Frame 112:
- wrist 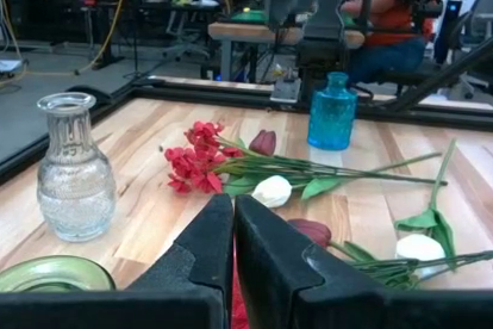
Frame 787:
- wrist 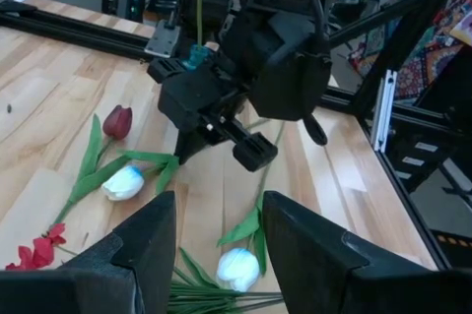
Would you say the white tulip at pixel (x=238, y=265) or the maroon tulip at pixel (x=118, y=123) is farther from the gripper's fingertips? maroon tulip
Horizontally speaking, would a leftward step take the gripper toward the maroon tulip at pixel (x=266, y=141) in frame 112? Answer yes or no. No
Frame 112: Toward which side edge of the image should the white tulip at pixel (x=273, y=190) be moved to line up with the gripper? left
